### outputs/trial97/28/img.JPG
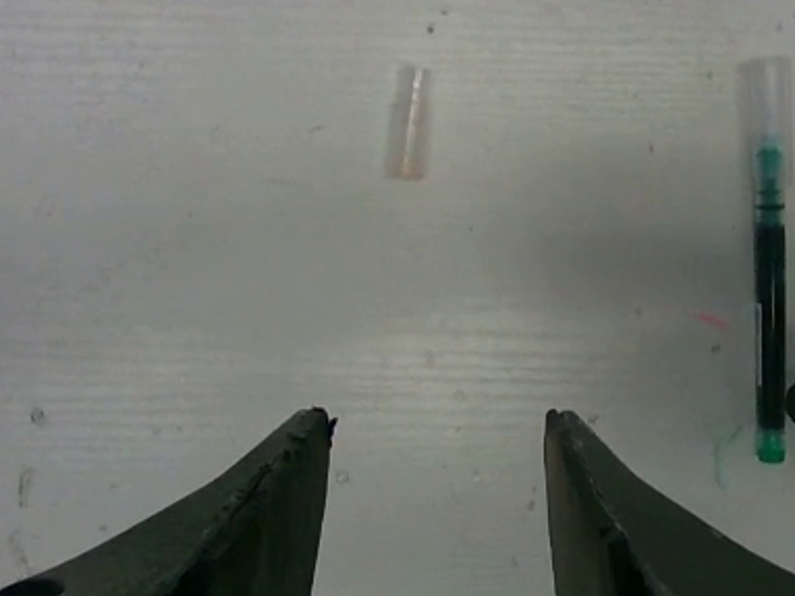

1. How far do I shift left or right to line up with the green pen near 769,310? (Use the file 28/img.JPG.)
right 10.5 cm
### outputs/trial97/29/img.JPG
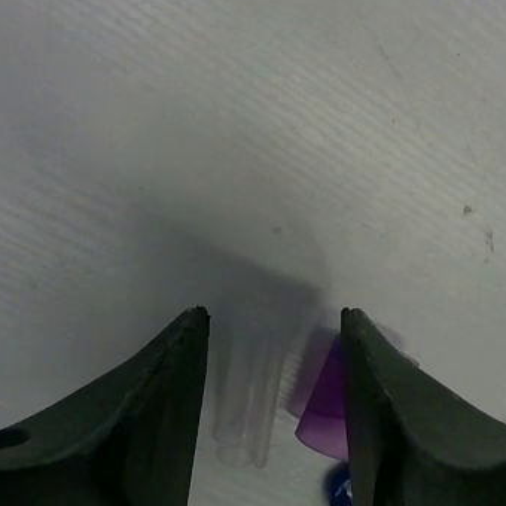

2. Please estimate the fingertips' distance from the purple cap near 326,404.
3.0 cm
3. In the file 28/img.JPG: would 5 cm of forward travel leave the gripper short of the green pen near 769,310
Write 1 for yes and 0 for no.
1
